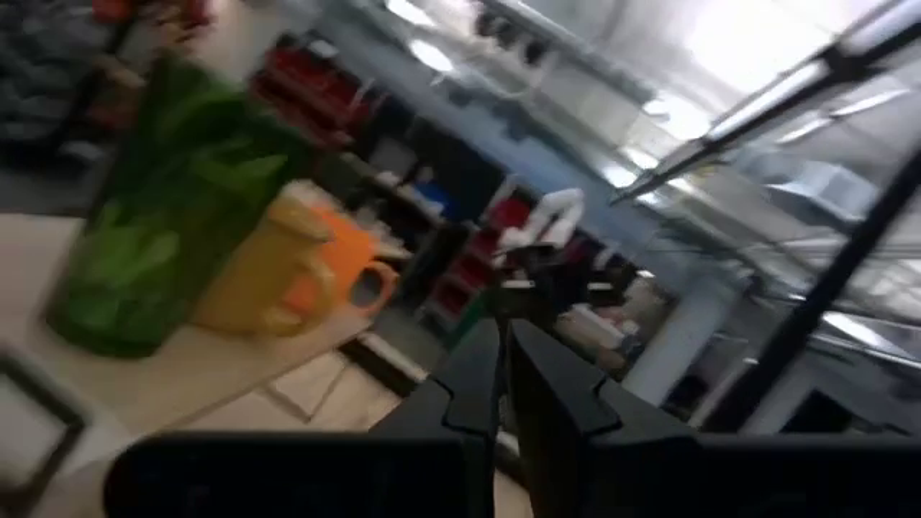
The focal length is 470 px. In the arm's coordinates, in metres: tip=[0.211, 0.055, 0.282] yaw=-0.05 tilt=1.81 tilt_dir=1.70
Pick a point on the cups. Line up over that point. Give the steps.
Cups: pixel (157, 230)
Going straight down, the gripper lands: below the image
Error right in the image ≈ -0.156 m
Error up in the image ≈ 0.128 m
Image right, in the arm's axes = (cos(yaw), sin(yaw)) = (cos(-0.05), sin(-0.05)) = (0.999, -0.050)
Image up, in the arm's axes = (-sin(yaw), cos(yaw)) = (0.050, 0.999)
Move = error right * image right + error up * image up = -0.156 * (0.999, -0.050) + 0.128 * (0.050, 0.999) = (-0.149, 0.136) m
Target = tip + move = (0.211, 0.055) + (-0.149, 0.136) = (0.062, 0.191) m
Distance to move = sqrt((-0.149)^2 + 0.136^2) = 0.202 m
Lined up before moving (within 0.02 m)? 0.202 >= 0.02, so no
